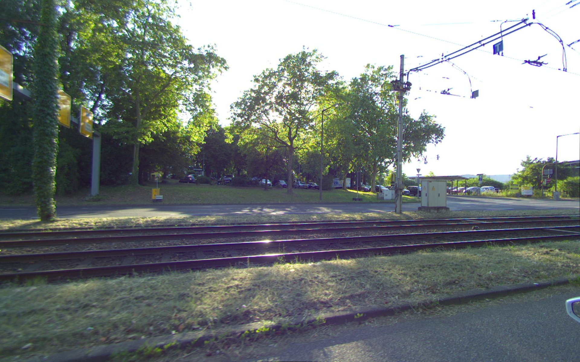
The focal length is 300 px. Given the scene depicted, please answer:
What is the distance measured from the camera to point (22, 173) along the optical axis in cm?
2574

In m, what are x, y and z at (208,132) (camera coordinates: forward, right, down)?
(65.63, -18.36, -10.74)

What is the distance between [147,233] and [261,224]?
12.3ft

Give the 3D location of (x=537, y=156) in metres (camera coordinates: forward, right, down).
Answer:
(52.34, 43.22, -4.49)

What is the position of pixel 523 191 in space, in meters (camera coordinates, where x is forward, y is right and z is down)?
(49.75, 38.67, 1.39)

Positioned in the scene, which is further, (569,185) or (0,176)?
(569,185)

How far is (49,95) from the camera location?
9978 mm

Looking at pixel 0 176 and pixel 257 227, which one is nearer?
pixel 257 227

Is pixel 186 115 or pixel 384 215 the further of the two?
pixel 186 115

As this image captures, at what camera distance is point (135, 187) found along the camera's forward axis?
29237mm

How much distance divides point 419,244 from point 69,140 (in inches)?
1292

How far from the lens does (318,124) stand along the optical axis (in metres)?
37.8

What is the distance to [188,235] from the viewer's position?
28.2ft

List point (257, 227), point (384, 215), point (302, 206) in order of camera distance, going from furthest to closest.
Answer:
point (302, 206), point (384, 215), point (257, 227)

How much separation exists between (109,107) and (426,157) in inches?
1679

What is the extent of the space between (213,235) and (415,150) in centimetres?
4764

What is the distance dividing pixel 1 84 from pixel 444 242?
705 inches

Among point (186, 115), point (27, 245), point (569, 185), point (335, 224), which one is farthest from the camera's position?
point (569, 185)

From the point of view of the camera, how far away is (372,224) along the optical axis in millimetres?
12210

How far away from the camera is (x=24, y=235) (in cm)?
841

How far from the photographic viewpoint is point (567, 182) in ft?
178

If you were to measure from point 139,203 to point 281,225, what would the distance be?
18.9 meters

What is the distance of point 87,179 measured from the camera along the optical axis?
27.7 metres
